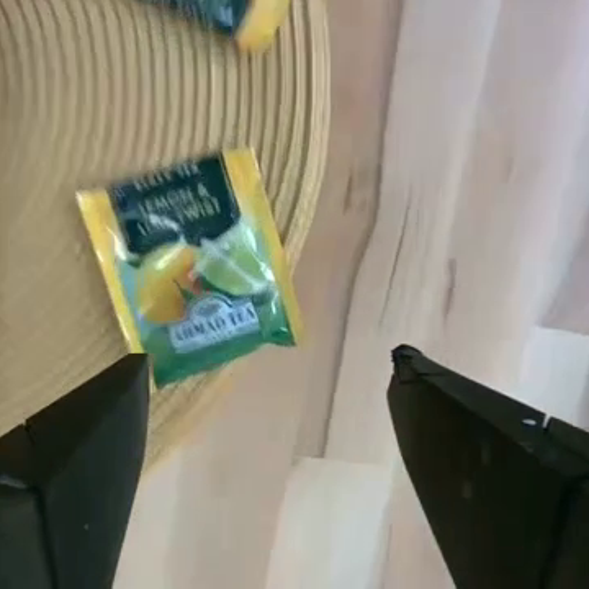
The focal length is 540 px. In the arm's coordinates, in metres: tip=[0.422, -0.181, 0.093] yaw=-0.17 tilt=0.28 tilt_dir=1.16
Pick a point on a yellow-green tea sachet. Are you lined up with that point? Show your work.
Yellow-green tea sachet: pixel (188, 269)
Spot straight below the gripper: (242, 321)
Offset right in the picture ≈ -0.019 m
Offset up in the picture ≈ 0.019 m
Picture right, in the arm's axes = (cos(yaw), sin(yaw)) = (cos(-0.17), sin(-0.17)) = (0.986, -0.169)
Picture up, in the arm's axes = (-sin(yaw), cos(yaw)) = (0.169, 0.986)
Move = offset right × picture right + offset up × picture up = -0.019 × (0.986, -0.169) + 0.019 × (0.169, 0.986) = (-0.016, 0.022) m
Target = tip + move = (0.422, -0.181) + (-0.016, 0.022) = (0.406, -0.159) m
Length of the move = √((-0.016)² + 0.022²) = 0.027 m
Lined up (within 0.02 m)? 0.027 ≥ 0.02, so no
